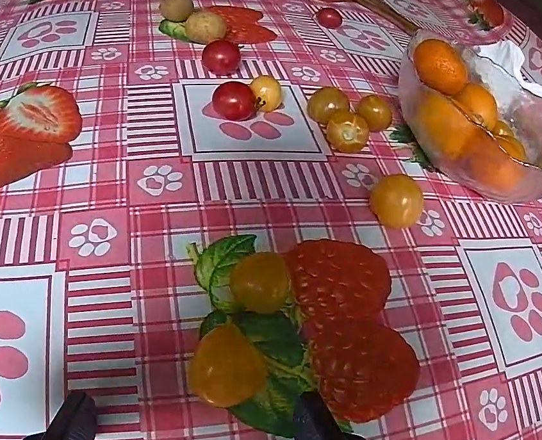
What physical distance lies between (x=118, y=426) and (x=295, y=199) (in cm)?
12.0

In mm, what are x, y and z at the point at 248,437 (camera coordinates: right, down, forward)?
(-5, 69, 114)

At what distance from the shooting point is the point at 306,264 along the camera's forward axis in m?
0.159

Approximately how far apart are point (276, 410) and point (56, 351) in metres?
0.079

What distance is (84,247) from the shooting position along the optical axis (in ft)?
0.469

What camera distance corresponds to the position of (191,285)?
0.143 metres

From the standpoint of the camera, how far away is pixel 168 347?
0.126 m

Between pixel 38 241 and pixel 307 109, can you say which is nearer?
pixel 38 241

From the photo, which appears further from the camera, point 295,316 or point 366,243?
point 366,243

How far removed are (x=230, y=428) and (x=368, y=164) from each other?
0.486ft

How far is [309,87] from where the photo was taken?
242 millimetres

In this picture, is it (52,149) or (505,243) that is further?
(505,243)

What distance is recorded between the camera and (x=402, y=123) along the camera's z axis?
23.9 cm

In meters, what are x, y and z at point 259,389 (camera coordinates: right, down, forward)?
(-0.003, 0.052, 0.116)

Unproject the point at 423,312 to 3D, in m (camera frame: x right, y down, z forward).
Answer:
(0.067, 0.036, 0.158)

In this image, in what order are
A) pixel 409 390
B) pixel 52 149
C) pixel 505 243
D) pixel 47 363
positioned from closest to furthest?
1. pixel 47 363
2. pixel 409 390
3. pixel 52 149
4. pixel 505 243

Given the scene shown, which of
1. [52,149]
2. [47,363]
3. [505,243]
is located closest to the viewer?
[47,363]

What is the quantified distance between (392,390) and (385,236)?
0.070 meters

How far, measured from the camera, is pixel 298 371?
13.1cm

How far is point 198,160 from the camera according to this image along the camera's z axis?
0.597 ft

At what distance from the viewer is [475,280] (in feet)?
0.579

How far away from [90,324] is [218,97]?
12.7cm

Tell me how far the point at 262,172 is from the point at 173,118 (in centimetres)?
5.7
